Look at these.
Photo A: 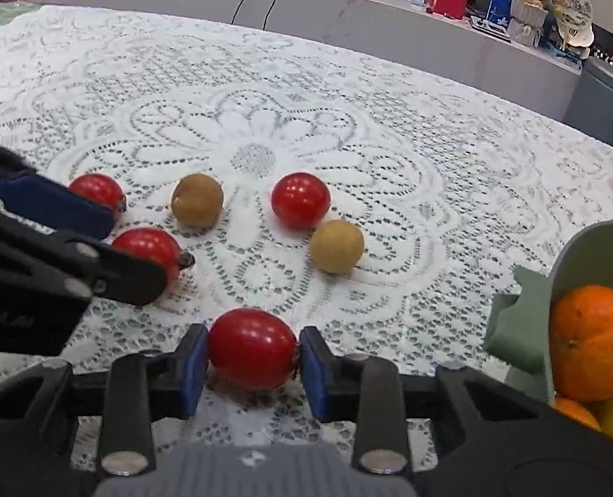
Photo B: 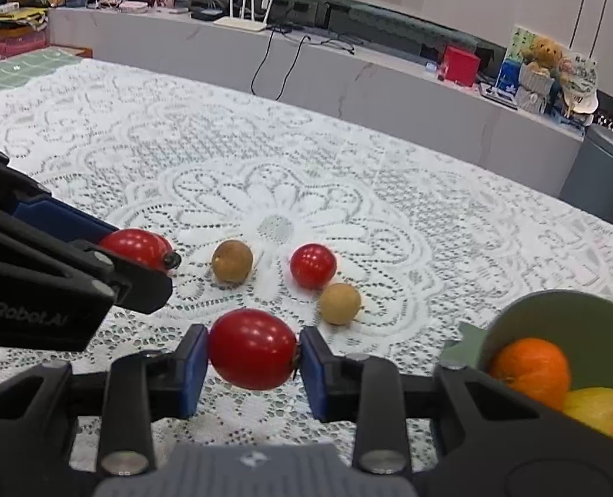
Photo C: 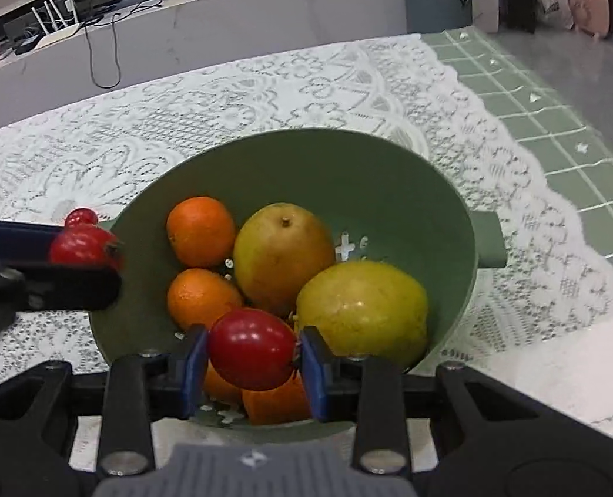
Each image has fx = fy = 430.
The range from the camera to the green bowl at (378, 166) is 26.5 cm.
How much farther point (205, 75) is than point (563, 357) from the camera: 33.9 cm.
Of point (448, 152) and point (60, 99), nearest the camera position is point (448, 152).
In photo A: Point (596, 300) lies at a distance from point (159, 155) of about 25.0 cm.
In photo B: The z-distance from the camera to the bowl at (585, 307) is 21.2 cm.
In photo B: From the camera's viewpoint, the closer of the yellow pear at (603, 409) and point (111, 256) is point (111, 256).
